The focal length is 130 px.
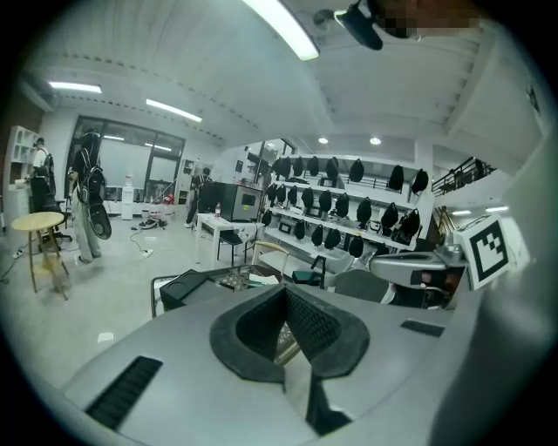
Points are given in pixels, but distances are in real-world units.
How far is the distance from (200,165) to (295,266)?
3.828m

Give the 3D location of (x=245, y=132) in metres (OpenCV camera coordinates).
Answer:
(-1.014, -2.411, 3.152)

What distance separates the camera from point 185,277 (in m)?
0.490

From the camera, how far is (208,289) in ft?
1.609

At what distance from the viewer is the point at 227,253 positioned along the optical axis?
2278 mm

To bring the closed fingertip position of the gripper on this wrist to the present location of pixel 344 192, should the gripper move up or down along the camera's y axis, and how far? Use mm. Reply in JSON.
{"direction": "up", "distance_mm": 363}

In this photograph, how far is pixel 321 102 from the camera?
1.485 m

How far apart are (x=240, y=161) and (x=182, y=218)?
2963 mm

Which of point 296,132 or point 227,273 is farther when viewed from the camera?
point 296,132

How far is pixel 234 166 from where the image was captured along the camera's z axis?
4635 mm

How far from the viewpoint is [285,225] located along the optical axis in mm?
2104

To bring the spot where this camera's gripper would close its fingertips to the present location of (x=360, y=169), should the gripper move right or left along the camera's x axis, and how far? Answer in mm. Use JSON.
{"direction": "right", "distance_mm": 841}

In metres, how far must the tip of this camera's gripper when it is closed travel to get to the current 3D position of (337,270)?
1.499

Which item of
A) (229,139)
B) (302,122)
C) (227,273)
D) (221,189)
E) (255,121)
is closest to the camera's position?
(227,273)

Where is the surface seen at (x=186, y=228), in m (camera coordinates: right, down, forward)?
(-2.386, 0.211, 2.832)

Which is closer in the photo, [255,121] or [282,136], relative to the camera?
[255,121]

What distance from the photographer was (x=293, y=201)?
1761mm

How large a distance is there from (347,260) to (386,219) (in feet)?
1.966

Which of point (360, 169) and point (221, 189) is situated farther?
point (221, 189)

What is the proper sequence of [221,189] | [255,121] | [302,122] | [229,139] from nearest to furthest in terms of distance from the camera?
[221,189]
[302,122]
[255,121]
[229,139]

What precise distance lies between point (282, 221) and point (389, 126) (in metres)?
2.436

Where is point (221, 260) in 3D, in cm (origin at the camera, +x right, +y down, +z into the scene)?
(-100.5, 65.6, 198.9)

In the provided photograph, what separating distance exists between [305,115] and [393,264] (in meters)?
2.763

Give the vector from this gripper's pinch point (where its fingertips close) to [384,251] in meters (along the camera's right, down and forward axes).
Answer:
(1.025, 0.261, 0.997)

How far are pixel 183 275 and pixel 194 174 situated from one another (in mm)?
3884

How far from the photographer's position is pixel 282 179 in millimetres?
1978

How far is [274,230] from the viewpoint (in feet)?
7.100
